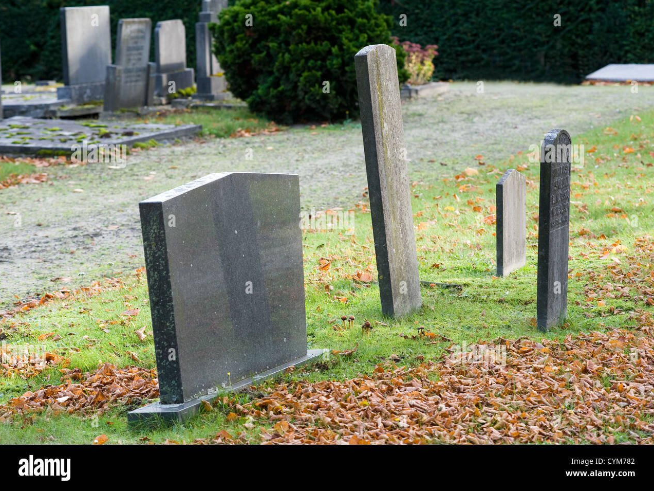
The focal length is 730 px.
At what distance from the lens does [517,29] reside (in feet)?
67.4

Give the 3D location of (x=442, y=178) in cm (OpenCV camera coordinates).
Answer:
(161, -94, 1018)

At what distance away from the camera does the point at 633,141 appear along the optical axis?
11.6 m

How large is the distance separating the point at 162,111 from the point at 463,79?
32.7ft

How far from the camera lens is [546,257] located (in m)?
4.88

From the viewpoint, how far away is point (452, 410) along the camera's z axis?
12.1 ft

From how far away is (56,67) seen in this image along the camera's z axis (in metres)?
24.6

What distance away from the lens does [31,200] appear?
9585 millimetres

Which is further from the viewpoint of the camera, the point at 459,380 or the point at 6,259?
the point at 6,259

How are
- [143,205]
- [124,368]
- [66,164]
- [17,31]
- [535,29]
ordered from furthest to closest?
[17,31]
[535,29]
[66,164]
[124,368]
[143,205]

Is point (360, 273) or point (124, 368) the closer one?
point (124, 368)

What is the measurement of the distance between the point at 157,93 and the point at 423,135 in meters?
7.32

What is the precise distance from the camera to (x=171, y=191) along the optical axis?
386cm

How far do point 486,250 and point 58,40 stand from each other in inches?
833

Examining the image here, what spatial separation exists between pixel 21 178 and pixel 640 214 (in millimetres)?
8390

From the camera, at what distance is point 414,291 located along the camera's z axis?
5504mm

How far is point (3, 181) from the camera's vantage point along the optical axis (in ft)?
34.5

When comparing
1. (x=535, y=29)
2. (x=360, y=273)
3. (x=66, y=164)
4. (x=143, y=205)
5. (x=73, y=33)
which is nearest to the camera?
(x=143, y=205)

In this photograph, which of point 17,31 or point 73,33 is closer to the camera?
point 73,33

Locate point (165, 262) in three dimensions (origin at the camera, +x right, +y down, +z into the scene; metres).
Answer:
(-0.82, 0.09, 3.66)

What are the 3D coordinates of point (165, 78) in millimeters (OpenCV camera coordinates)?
(-3818, -3927, 17155)

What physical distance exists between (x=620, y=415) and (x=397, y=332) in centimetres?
174

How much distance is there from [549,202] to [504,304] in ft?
3.40
